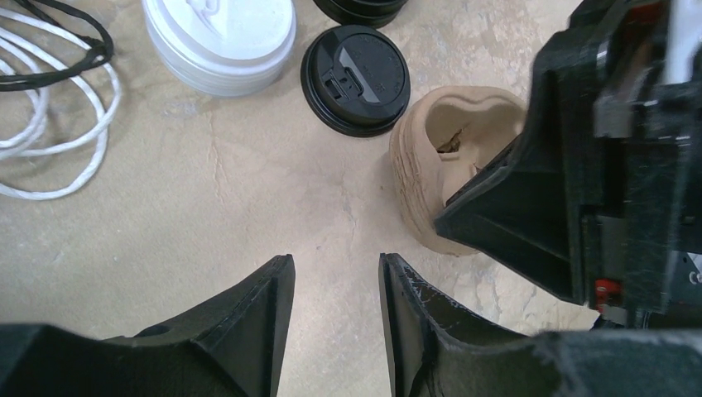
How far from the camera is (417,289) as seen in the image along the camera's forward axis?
102 millimetres

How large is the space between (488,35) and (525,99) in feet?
0.23

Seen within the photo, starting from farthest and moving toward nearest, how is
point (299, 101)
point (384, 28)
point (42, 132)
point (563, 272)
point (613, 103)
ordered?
point (384, 28)
point (299, 101)
point (42, 132)
point (563, 272)
point (613, 103)

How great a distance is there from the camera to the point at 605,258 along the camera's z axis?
0.376 ft

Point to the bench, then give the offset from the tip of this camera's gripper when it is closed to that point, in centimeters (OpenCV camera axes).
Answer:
(207, 190), offset (-9.1, -3.2, 8.6)

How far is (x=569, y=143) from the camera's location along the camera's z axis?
10.1 centimetres

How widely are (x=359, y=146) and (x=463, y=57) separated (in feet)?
0.46

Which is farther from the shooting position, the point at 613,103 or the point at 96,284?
the point at 96,284

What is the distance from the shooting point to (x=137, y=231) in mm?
217

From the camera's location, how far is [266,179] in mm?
249

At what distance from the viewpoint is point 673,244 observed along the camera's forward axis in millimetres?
94

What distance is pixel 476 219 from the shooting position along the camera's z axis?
0.17 meters

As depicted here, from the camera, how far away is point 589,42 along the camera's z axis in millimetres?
87

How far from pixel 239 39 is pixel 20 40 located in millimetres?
122

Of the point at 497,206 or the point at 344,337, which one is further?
the point at 344,337

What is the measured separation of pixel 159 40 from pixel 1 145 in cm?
9.6

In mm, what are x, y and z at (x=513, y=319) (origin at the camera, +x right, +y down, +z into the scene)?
(137, 102, 307)

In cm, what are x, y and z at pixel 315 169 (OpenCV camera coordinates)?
(-3.0, -2.4, 26.3)
